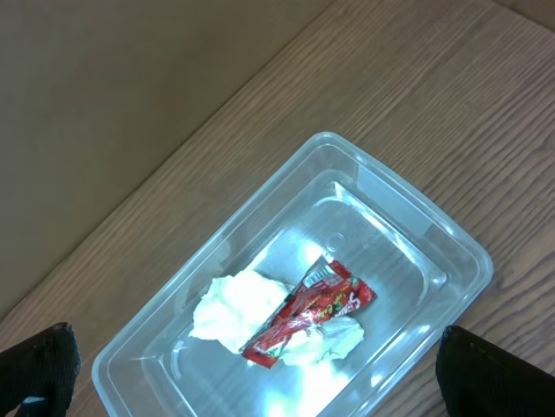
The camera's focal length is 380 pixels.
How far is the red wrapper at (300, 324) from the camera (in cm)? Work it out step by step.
Real size ≈ 12.2 cm
Edges: (261, 364), (350, 275)
Size in the image = √((350 - 261)² + (364 - 275)²) = 126 px
Distance = focal length · real size / size in the image = 380 · 12.2 / 126 = 36.8 cm
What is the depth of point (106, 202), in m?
0.485
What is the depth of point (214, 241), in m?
0.347
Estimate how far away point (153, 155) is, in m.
0.485
